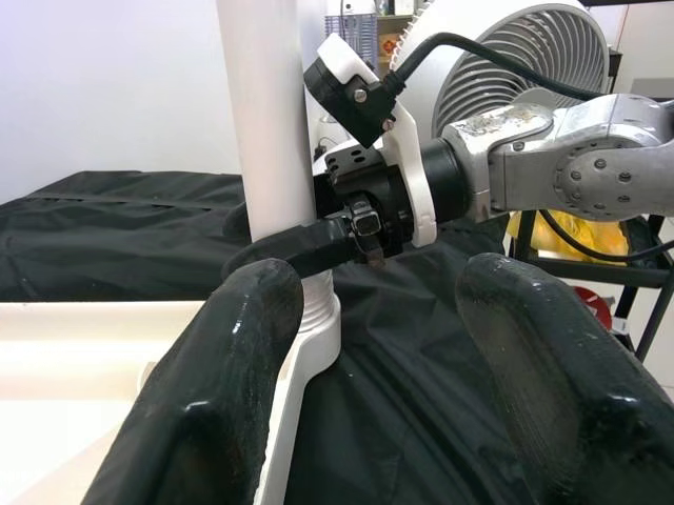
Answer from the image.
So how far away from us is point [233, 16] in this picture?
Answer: around 20.2 centimetres
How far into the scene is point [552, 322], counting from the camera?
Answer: around 6.7 centimetres
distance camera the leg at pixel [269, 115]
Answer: around 22.1 centimetres
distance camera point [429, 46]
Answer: around 22.2 centimetres
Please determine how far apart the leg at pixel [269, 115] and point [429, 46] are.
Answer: around 9.1 centimetres
